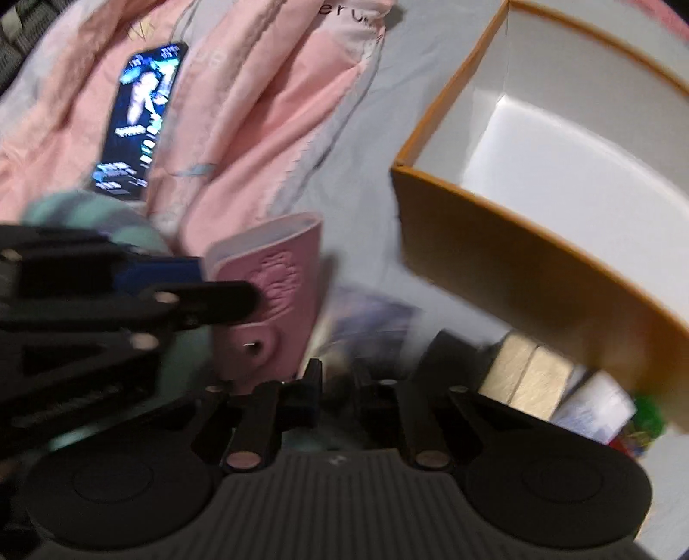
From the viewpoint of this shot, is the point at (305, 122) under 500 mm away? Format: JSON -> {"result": true}
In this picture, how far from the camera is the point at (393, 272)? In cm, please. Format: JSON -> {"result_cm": 23.4}
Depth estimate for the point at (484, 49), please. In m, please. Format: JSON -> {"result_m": 0.149}
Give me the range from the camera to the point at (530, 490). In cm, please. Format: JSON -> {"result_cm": 4.2}
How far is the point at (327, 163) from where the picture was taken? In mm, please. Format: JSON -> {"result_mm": 271}
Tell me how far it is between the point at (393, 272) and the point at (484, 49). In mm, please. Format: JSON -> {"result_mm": 174}
